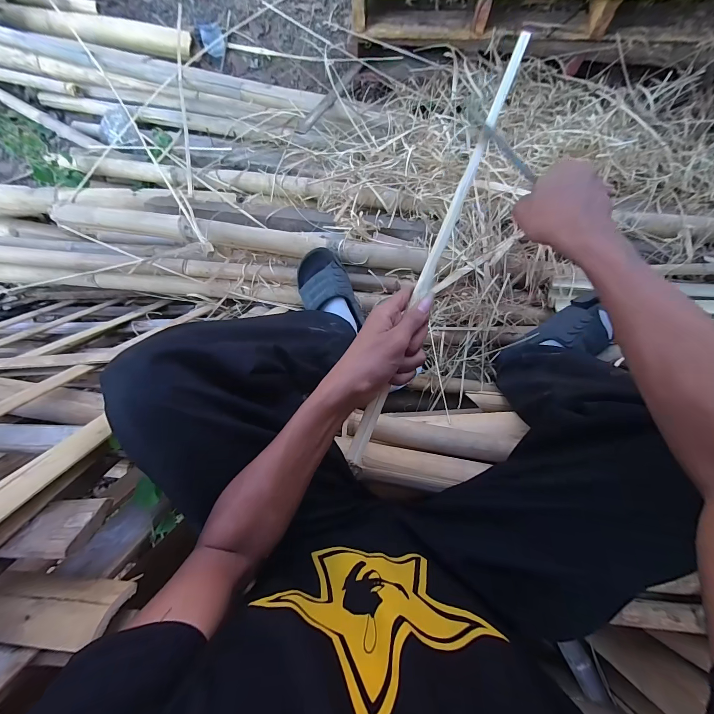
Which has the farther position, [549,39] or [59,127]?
[59,127]

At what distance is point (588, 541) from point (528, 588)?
0.087 metres

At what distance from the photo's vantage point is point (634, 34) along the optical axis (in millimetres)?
796

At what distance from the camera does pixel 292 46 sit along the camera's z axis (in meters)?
1.156

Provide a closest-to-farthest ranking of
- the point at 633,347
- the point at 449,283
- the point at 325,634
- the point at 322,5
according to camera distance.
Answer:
the point at 325,634, the point at 633,347, the point at 449,283, the point at 322,5

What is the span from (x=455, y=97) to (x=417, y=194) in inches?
14.23

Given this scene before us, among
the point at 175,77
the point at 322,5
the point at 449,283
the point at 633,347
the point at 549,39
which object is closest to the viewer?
the point at 633,347

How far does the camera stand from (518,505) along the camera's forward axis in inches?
14.53

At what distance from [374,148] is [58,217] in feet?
2.571

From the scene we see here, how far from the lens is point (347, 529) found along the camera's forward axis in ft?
1.393

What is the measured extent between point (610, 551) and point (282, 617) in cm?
29.2

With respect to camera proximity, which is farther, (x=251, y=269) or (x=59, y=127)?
(x=59, y=127)

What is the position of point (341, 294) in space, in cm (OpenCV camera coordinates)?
(-3.1, -12.8, 65.0)

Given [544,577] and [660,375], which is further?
[544,577]

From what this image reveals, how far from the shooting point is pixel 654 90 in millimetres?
836

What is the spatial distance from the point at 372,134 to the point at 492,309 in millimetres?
579

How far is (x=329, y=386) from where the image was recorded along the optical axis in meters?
0.302

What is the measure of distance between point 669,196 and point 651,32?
0.474 m

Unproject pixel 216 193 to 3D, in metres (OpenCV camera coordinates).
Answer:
(-0.366, -0.426, 0.822)

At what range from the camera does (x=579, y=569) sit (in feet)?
1.013

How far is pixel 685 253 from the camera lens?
62.7cm

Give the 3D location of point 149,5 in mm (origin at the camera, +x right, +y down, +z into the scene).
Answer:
(-765, -1298, 1163)

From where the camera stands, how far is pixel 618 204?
0.637m
